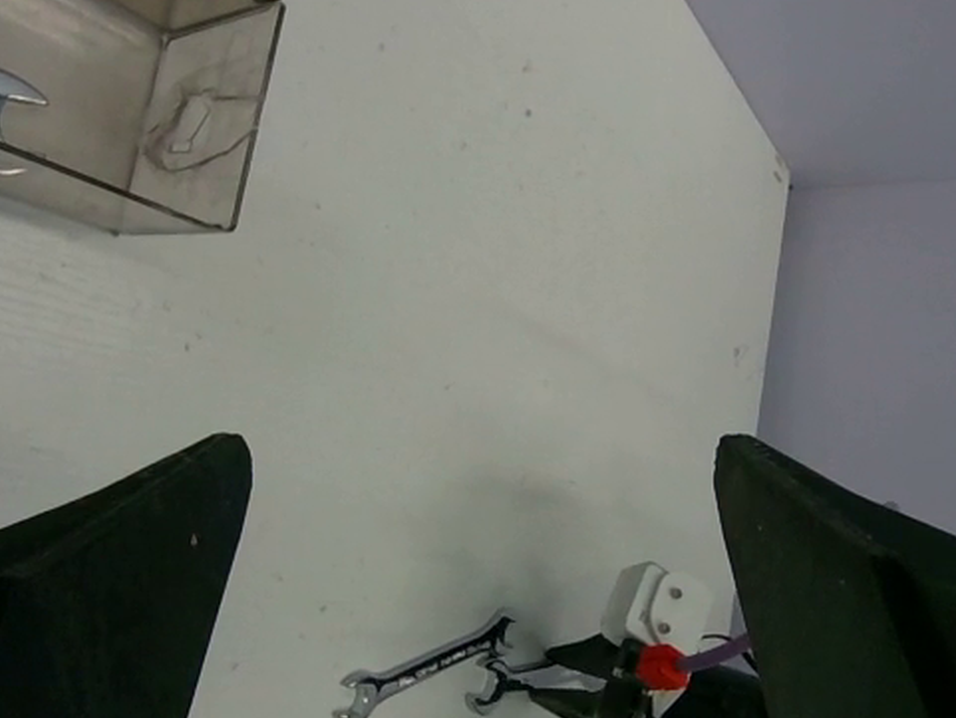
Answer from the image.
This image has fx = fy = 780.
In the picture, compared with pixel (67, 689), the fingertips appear higher.
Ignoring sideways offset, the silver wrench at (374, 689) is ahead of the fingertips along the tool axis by 41 mm.
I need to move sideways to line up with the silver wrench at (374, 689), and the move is 64 mm left.
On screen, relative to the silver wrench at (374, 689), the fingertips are higher.
